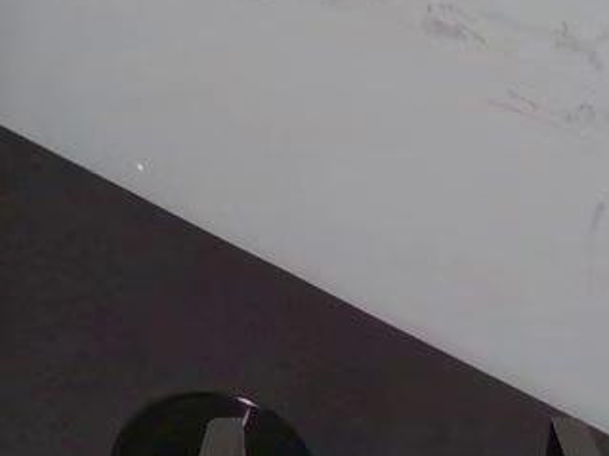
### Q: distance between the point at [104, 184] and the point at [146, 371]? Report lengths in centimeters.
17.3 cm

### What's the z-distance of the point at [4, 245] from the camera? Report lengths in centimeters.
40.2 cm

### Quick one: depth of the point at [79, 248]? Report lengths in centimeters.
42.0 cm

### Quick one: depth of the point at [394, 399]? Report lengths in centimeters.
39.3 cm

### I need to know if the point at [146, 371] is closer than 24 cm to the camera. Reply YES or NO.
NO

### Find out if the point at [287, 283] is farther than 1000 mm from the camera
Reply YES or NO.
NO

